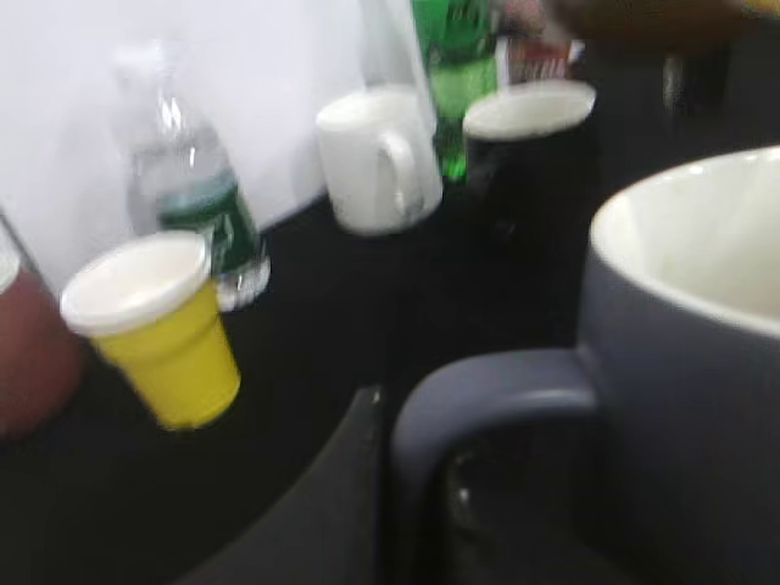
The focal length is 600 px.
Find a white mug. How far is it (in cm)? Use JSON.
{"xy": [383, 177], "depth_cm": 42.5}
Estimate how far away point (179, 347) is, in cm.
28.8
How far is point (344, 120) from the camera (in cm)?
46.2
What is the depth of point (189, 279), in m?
0.28
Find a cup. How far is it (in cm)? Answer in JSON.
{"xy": [139, 334], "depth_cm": 27.5}
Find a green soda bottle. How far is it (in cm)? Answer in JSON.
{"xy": [456, 37], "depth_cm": 44.8}
